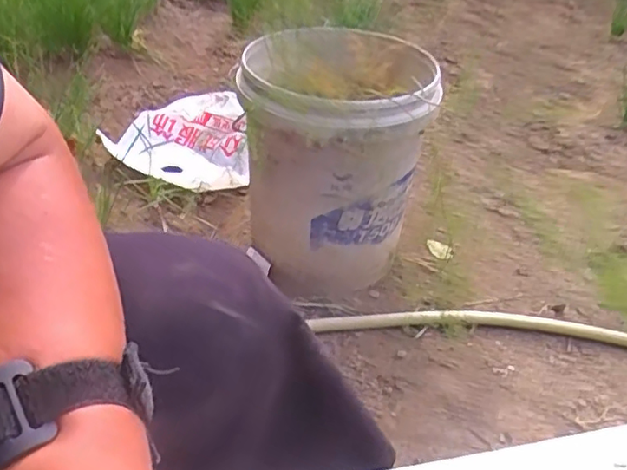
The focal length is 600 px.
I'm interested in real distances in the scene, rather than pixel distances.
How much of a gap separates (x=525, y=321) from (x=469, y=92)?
0.85 metres

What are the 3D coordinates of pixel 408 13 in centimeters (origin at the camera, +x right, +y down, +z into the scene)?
(34.4, -80.0, 216.0)

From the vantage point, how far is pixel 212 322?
31.5cm

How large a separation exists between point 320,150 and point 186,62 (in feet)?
3.27

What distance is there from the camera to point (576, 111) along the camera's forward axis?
5.258 feet

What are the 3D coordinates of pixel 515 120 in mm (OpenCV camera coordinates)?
(505, -287, 1501)

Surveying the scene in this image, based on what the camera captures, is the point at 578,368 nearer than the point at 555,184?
Yes

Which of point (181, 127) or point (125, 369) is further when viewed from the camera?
point (181, 127)

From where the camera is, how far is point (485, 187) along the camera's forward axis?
1.31 metres

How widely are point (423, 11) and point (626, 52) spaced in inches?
25.49

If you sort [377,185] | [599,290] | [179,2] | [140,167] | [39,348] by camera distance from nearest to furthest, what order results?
[39,348] → [377,185] → [599,290] → [140,167] → [179,2]

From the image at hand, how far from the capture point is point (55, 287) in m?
0.25

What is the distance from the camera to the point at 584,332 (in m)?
0.95

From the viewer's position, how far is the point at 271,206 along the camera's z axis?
964 millimetres

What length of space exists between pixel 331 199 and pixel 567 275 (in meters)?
0.49

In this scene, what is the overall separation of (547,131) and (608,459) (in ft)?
4.02

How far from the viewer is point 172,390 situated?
1.035 feet

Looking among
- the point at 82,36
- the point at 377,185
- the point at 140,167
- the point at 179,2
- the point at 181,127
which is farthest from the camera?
the point at 179,2

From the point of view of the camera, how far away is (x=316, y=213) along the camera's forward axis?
0.89m

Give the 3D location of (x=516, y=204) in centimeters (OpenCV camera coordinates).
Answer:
(40.9, -6.2, 121.0)

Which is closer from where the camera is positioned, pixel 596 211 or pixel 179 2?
pixel 596 211

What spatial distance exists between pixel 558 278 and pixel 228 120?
731 millimetres

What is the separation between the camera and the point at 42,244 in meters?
0.26
